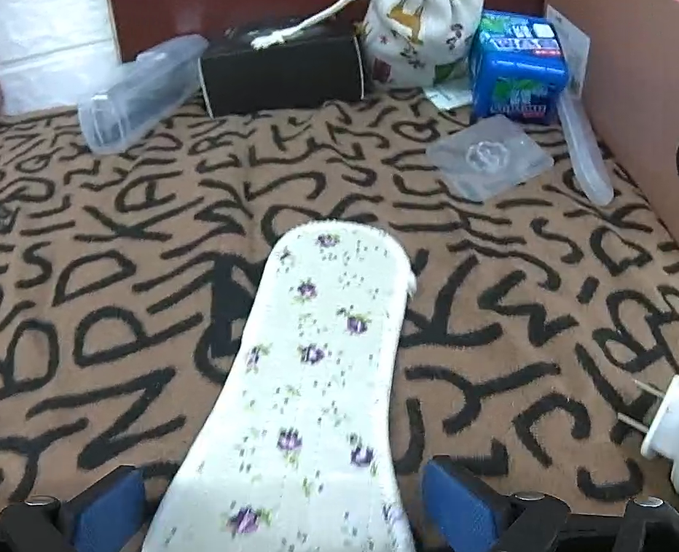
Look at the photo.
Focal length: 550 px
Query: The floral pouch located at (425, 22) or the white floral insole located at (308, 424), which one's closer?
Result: the white floral insole
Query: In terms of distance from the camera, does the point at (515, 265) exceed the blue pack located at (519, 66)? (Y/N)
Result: N
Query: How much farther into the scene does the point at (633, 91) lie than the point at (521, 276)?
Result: 6.0 cm
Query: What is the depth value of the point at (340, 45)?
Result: 32.3 cm
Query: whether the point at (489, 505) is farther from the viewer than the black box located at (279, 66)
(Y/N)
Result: N
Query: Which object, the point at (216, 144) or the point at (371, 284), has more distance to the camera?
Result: the point at (216, 144)
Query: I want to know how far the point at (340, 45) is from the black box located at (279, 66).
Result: 4.1 cm
